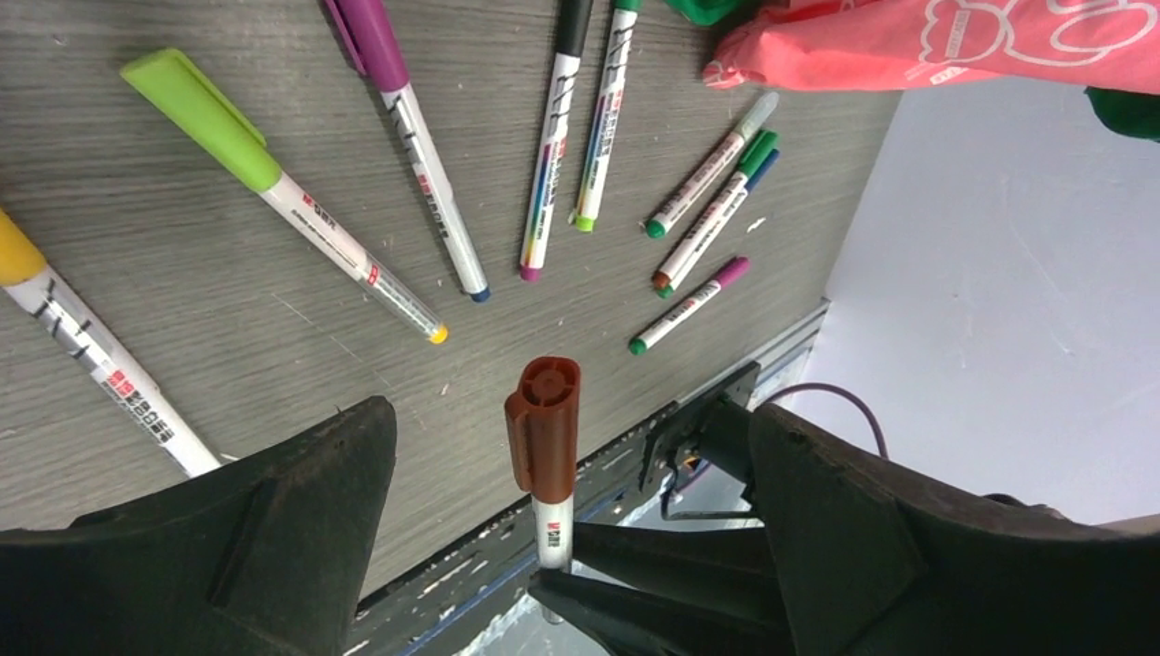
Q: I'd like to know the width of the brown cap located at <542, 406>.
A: Close to 1.4 centimetres.
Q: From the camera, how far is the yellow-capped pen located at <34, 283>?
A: Its depth is about 13.7 centimetres.
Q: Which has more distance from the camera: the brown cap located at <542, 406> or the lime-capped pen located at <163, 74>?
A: The lime-capped pen is the farther one.
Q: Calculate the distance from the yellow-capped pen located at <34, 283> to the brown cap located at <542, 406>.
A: That's roughly 12.7 centimetres.
